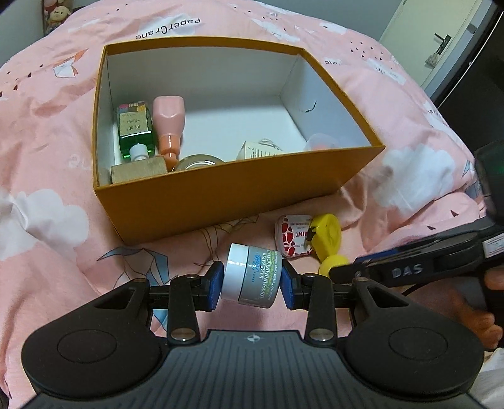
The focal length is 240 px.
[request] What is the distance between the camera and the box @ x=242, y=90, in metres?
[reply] approximately 0.359 m
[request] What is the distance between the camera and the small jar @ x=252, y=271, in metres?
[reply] approximately 0.130 m
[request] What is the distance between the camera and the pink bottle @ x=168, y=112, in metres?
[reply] approximately 0.259 m
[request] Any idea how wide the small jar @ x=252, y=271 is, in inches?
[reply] approximately 1.2 in
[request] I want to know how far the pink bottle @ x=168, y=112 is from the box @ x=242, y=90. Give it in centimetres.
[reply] approximately 15.4 cm
